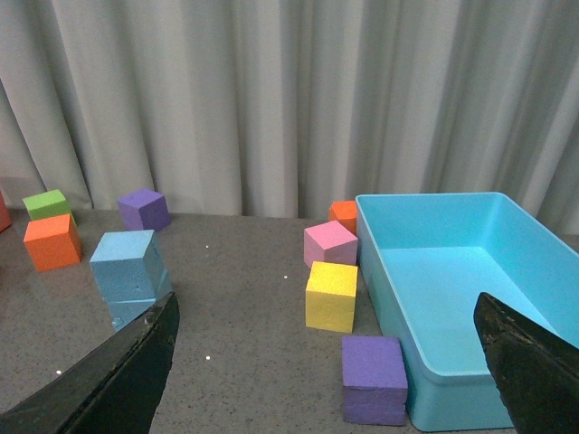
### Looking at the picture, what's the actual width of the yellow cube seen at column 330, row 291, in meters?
0.058 meters wide.

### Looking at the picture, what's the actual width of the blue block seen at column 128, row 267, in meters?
0.080 meters wide.

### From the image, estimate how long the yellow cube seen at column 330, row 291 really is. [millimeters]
Roughly 84 millimeters.

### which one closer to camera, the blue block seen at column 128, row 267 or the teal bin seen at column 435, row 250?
The blue block, it seems.

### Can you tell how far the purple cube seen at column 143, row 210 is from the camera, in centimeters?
About 63.1 centimeters.

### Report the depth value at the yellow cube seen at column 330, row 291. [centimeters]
It's roughly 43.0 centimeters from the lens.

